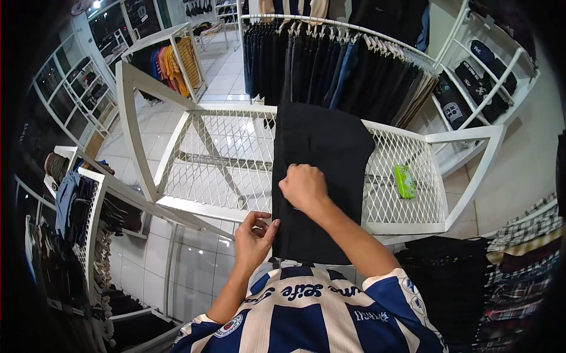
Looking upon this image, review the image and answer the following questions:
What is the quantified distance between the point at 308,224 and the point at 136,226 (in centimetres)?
170.2

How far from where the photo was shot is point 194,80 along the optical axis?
1910mm

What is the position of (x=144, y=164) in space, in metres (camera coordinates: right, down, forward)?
(-0.403, -0.030, 0.368)

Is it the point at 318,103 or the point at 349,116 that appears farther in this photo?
the point at 318,103

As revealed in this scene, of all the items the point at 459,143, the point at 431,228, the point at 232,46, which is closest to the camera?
the point at 431,228

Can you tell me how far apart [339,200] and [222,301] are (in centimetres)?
36.9

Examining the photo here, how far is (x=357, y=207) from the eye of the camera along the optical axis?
43.1cm

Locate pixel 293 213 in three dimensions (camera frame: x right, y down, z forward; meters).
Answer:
(-0.001, 0.086, 0.405)

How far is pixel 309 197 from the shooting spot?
0.34 meters

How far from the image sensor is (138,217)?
3.858 feet

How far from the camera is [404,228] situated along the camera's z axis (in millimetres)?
433

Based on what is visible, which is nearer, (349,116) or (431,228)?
(431,228)

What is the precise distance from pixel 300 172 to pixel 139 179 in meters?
0.43

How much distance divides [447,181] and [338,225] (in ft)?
8.25

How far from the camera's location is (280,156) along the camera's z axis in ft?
1.54

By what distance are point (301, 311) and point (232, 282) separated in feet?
0.53

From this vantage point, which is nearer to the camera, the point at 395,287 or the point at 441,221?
the point at 395,287

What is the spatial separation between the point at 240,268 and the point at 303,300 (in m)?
0.14

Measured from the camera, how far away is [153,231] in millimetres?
1316

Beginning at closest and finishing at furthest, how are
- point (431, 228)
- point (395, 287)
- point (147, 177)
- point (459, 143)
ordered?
point (395, 287) < point (147, 177) < point (431, 228) < point (459, 143)

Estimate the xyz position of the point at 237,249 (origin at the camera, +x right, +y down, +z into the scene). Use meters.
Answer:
(-0.119, 0.157, 0.352)

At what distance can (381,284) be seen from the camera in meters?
0.27

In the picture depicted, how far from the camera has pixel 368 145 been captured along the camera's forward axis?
1.734 feet
